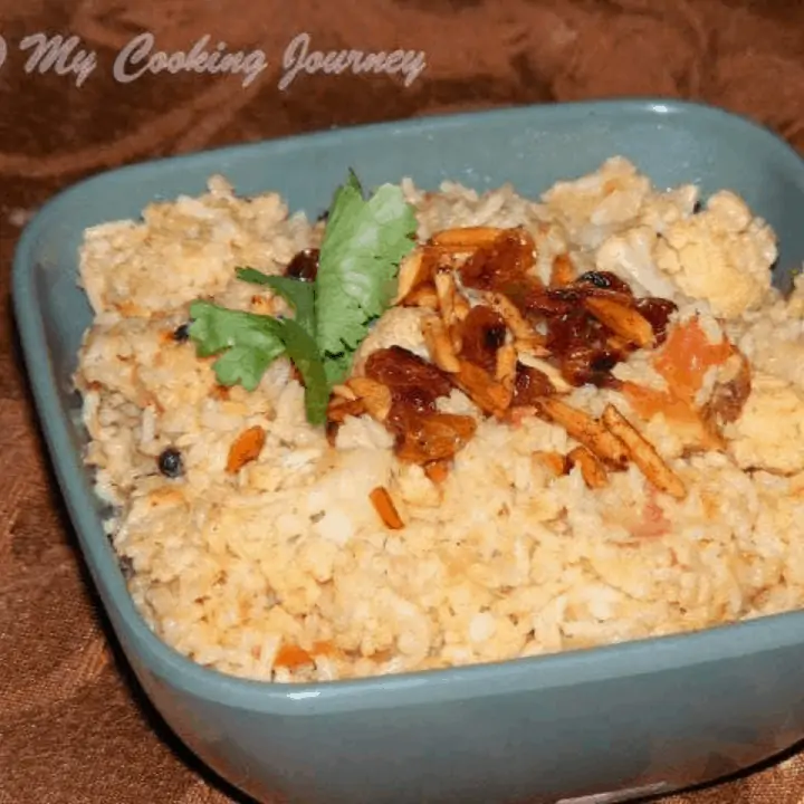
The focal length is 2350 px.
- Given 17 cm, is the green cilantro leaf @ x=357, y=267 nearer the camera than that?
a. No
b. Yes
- a
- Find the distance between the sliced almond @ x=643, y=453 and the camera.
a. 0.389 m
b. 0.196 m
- a
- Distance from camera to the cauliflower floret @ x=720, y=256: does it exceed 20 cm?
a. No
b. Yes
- b
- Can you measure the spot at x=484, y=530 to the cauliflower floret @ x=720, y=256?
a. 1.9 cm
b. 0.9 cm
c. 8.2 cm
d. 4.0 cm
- c
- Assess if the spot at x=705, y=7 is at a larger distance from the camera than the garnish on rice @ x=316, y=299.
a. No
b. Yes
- b
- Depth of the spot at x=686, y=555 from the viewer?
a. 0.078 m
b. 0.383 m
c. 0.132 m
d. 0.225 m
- b
